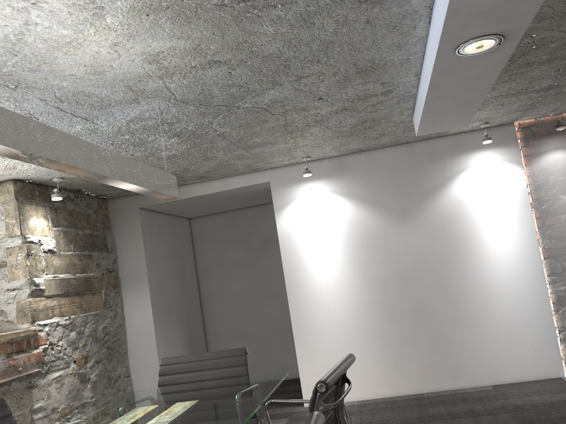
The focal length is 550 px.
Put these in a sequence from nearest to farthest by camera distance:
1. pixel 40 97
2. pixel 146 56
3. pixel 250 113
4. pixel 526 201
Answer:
pixel 146 56 < pixel 40 97 < pixel 250 113 < pixel 526 201

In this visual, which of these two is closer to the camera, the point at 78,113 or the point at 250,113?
the point at 78,113

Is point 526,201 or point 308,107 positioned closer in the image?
point 308,107

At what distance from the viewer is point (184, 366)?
2.81 metres

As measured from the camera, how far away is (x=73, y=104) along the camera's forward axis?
2.74 meters

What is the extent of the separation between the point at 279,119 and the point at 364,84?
0.65 meters

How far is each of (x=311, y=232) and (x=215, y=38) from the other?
2.89 metres

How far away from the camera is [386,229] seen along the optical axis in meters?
4.83

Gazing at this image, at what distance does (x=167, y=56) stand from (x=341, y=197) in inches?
111

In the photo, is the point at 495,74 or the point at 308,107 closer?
the point at 495,74

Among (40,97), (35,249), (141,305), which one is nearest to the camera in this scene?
(40,97)

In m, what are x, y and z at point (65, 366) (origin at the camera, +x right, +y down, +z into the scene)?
(-1.64, 1.16, 4.16)

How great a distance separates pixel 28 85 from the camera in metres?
2.43

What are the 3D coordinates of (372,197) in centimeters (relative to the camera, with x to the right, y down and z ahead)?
(79, -13, 488)

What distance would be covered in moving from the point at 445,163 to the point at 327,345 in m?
1.89

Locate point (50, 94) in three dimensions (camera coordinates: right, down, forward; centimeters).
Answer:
(-108, -54, 257)

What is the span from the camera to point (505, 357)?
15.0 ft

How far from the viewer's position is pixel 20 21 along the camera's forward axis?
74.6 inches

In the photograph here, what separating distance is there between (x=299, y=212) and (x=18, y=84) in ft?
9.63

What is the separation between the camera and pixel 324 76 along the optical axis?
9.45 feet

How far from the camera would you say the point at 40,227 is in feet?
13.7

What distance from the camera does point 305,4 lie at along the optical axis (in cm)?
207

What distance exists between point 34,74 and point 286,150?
2.36m
